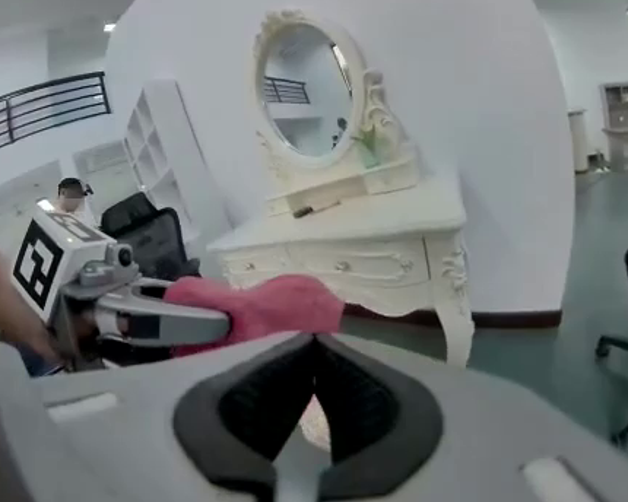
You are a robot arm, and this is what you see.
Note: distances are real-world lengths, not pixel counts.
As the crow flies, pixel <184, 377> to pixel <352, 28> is 102 centimetres.
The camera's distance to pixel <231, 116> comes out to 110 centimetres.
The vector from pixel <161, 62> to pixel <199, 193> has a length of 123 centimetres.
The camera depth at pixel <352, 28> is 57 centimetres.
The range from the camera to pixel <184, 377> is 6 centimetres.
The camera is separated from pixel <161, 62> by 119 centimetres.
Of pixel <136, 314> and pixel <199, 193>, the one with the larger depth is pixel <199, 193>.
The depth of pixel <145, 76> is 140 centimetres.
